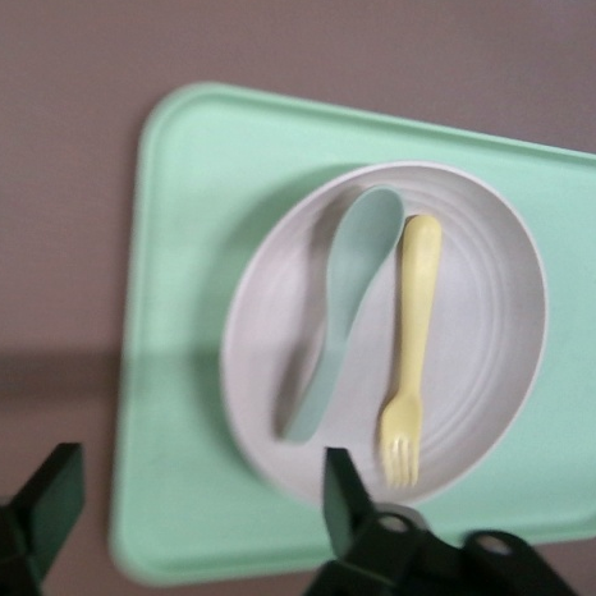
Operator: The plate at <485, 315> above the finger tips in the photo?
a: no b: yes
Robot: b
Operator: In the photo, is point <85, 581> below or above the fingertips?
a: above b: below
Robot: b
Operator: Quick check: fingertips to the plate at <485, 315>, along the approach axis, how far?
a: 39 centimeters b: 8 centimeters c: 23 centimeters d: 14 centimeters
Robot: d
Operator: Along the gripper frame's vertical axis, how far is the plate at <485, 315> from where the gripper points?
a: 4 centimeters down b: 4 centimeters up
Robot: b
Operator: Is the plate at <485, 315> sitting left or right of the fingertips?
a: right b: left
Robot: a
